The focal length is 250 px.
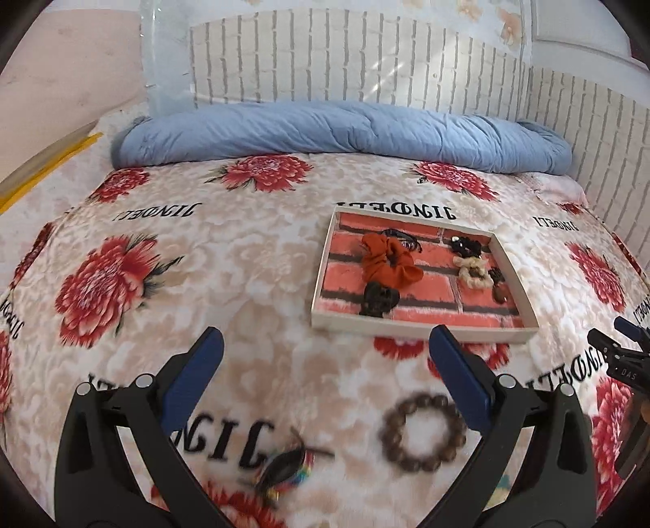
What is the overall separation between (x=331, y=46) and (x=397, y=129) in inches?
22.65

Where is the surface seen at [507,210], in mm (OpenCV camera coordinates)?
(514, -136, 564)

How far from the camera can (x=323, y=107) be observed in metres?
0.790

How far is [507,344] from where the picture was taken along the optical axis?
0.905 ft

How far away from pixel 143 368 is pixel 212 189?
0.477 meters

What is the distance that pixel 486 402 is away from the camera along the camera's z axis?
5.7 centimetres

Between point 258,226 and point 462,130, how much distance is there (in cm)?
84.1

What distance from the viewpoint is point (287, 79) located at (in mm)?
944

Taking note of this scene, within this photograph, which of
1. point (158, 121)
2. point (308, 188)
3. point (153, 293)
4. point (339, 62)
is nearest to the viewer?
point (153, 293)

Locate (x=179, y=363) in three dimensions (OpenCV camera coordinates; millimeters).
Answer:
(-52, 38, 74)

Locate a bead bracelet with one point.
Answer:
(423, 431)

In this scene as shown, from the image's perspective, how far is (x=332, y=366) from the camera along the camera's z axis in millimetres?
264

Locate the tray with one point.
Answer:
(423, 329)

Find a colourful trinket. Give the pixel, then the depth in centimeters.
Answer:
(289, 467), 16.1 centimeters

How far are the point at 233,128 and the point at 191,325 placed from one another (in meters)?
0.686

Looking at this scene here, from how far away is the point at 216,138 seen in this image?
71.0 cm

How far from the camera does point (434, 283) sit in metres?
0.362

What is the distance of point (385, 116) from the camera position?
0.780m

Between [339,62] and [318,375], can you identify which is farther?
[339,62]

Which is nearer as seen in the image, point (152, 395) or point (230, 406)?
point (152, 395)
